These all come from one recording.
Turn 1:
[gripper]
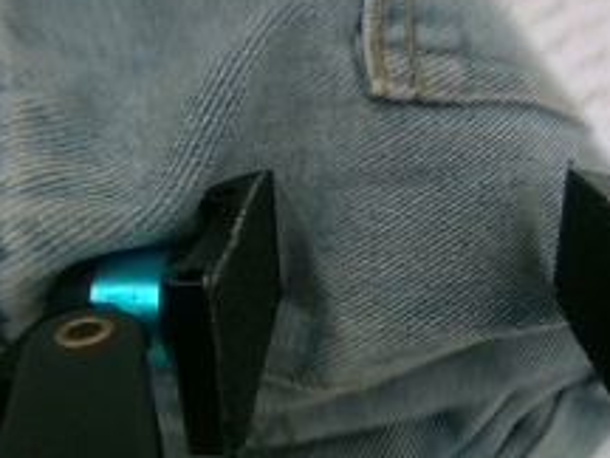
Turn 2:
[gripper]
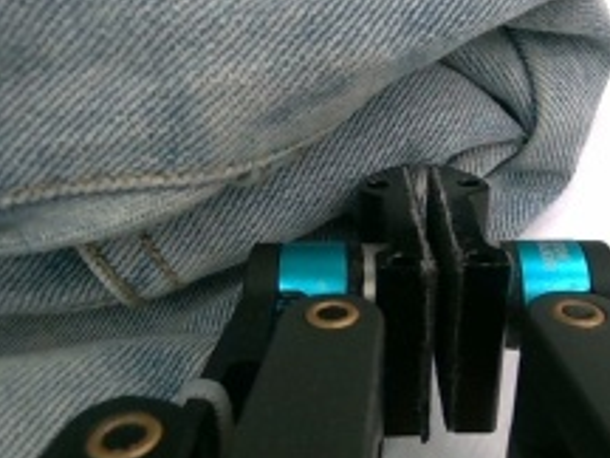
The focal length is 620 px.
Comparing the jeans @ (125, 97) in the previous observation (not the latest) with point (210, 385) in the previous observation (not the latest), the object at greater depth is the jeans @ (125, 97) in the previous observation (not the latest).
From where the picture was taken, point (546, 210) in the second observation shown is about 11.3 cm away.
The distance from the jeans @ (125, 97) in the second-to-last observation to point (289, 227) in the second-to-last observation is 3.4 cm.
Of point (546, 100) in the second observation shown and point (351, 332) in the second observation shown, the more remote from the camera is point (546, 100) in the second observation shown.
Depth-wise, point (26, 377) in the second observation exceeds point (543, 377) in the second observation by 2.6 cm.
